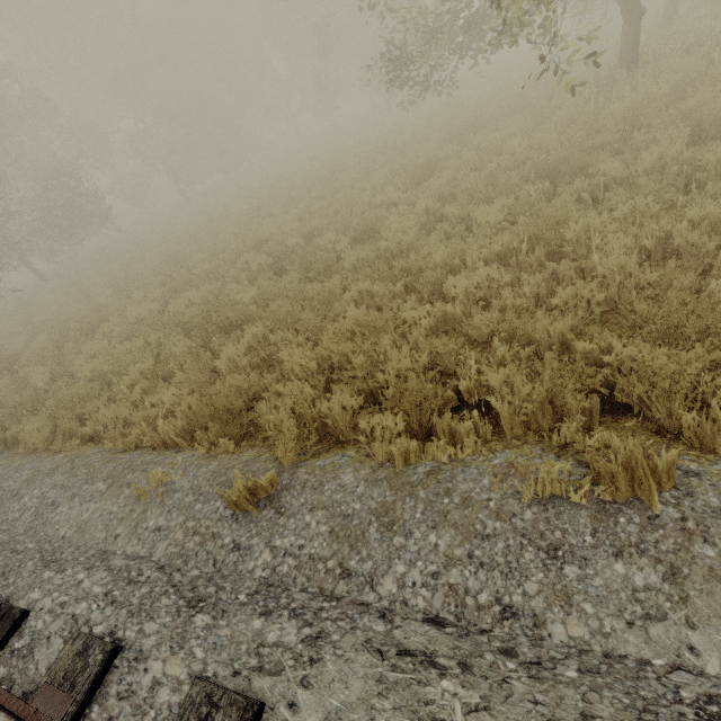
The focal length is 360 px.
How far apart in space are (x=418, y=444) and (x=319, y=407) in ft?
4.01

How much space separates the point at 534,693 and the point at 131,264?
59.5ft

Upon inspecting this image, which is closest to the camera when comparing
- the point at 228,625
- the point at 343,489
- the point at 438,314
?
the point at 228,625

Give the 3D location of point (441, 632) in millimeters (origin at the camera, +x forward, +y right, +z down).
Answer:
(1912, 427, 1443)

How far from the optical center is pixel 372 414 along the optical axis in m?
3.80

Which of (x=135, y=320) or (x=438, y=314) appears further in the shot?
(x=135, y=320)

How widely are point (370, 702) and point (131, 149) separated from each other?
33.8 m

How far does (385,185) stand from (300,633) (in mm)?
10735

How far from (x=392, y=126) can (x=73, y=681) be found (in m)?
22.5

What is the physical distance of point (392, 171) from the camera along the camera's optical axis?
11.3 m

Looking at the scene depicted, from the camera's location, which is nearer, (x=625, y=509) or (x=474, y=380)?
(x=625, y=509)

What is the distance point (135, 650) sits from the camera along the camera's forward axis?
7.75 ft

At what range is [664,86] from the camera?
7422 mm

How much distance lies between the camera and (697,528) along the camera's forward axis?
6.18ft

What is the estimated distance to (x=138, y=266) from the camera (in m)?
14.9

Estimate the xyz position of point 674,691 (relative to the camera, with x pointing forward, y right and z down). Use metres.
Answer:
(1.48, 1.28, 1.35)

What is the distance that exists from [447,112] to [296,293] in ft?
44.2

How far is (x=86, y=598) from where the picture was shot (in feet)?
9.32

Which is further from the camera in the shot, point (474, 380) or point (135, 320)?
point (135, 320)

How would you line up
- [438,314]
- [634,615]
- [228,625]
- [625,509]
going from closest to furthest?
1. [634,615]
2. [625,509]
3. [228,625]
4. [438,314]

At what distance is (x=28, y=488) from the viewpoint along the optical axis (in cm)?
473

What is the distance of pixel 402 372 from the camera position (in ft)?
12.2
